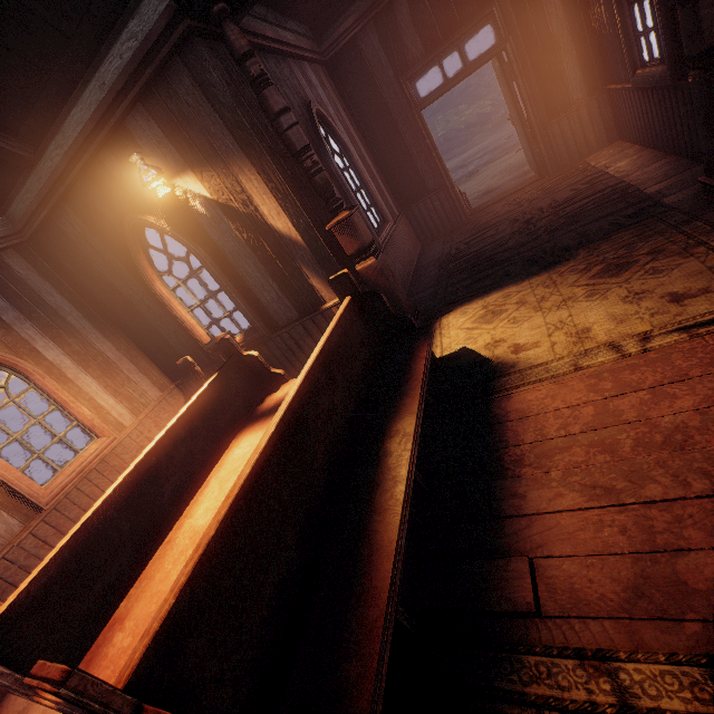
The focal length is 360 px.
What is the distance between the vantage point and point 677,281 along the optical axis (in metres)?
2.69

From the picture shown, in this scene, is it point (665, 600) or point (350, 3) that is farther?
point (350, 3)

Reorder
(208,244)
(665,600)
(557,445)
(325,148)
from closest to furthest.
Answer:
(665,600)
(557,445)
(208,244)
(325,148)

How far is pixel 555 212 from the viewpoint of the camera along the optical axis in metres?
5.05

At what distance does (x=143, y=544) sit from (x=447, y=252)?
232 inches

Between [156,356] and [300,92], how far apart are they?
15.5 feet

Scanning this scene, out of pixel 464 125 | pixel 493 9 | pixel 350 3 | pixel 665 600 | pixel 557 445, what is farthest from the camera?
pixel 464 125

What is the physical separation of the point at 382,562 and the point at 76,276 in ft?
20.5

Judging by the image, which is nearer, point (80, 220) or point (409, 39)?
point (80, 220)

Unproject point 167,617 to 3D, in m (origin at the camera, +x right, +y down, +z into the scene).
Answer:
(-0.67, 0.92, 1.27)

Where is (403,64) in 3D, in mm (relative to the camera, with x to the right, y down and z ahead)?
(805, -5095, 6211)

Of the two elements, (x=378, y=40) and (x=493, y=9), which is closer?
(x=493, y=9)

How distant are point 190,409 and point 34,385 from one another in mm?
2976

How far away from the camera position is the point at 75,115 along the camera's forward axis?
396 cm

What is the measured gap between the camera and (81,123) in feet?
13.1

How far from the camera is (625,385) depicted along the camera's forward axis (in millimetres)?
2277

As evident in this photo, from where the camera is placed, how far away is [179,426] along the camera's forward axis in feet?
10.9

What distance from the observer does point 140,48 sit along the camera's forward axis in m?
3.43

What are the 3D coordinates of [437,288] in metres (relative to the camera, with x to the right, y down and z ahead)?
(1.20, -1.02, 5.30)

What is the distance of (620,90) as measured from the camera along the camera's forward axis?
5242 millimetres

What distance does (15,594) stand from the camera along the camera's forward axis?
2.15m

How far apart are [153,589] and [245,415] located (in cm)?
182

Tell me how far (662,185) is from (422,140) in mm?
4144
